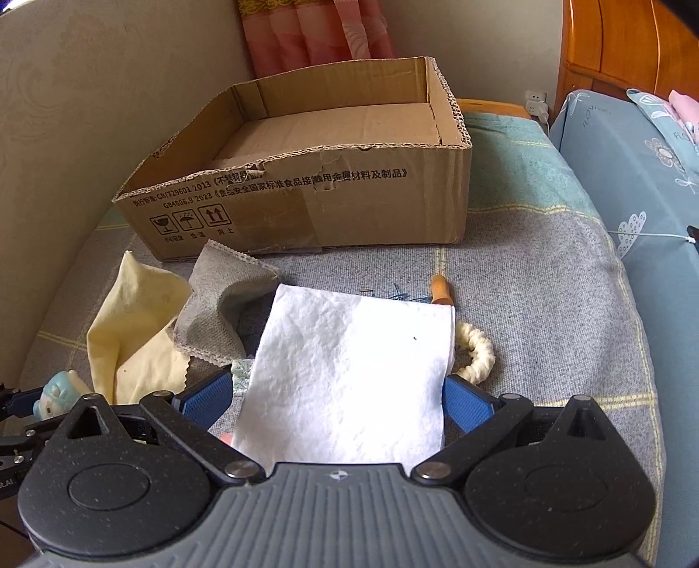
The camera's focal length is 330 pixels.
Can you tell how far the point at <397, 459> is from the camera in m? approximately 0.129 m
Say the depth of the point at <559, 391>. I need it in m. approximately 0.142 m
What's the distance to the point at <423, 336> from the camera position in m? approximately 0.157 m
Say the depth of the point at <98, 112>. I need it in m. approximately 0.308 m
